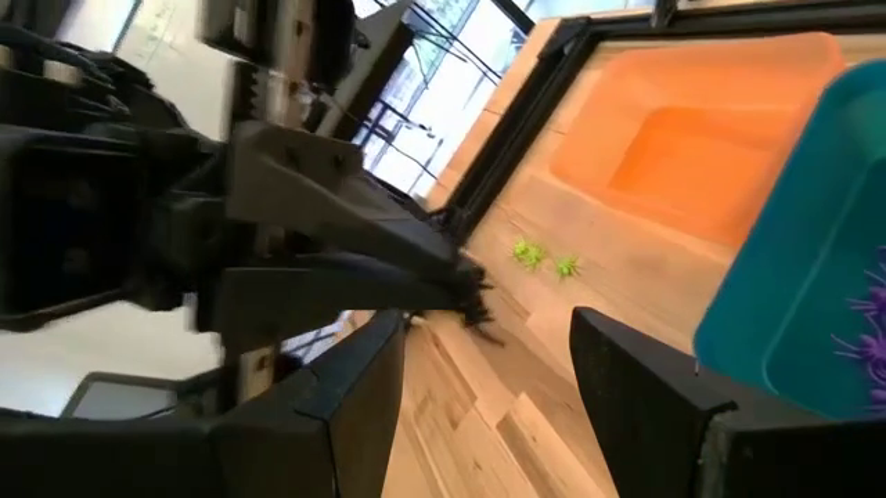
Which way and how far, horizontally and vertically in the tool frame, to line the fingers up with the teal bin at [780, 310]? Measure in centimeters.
18.4 right / 7.1 down

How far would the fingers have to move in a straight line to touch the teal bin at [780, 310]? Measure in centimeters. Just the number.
24.1

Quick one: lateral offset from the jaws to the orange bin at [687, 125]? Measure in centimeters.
19.4 right

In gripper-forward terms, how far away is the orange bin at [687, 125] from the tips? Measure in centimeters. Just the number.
30.7

